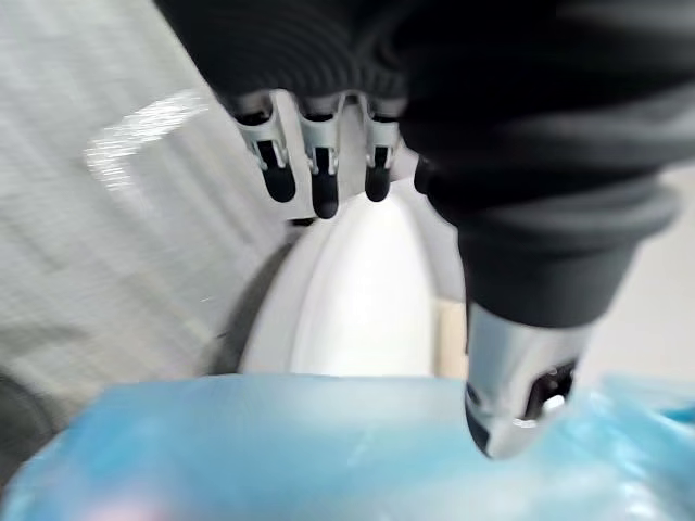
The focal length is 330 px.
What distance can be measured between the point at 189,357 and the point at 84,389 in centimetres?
18.0

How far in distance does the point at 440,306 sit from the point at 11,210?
2.936ft

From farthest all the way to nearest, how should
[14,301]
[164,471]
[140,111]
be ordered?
[140,111]
[14,301]
[164,471]

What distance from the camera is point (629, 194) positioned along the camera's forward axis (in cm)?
4.3

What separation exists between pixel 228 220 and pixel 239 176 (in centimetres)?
13.7

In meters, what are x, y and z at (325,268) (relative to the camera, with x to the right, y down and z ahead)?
(-0.061, -0.002, 0.628)

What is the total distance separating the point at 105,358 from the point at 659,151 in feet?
2.283

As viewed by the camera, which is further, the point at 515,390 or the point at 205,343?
the point at 205,343

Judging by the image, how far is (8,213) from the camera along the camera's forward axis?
0.470 m

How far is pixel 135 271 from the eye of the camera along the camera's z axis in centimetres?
60.9

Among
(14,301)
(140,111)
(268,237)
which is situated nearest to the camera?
(14,301)

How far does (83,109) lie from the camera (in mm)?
583

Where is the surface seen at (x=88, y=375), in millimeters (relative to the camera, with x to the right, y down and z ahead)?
(-424, 167, 520)

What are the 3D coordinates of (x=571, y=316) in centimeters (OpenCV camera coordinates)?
(3.3, 0.7, 5.1)

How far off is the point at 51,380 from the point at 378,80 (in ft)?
2.125

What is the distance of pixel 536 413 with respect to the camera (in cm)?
6.7

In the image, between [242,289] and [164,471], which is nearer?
[164,471]

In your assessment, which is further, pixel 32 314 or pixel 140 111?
pixel 140 111

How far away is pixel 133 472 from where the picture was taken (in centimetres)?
17.5

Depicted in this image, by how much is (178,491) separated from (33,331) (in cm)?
47.9

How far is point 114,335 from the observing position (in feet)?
1.840

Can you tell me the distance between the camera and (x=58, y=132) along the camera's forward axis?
0.543m

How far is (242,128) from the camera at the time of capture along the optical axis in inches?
4.90
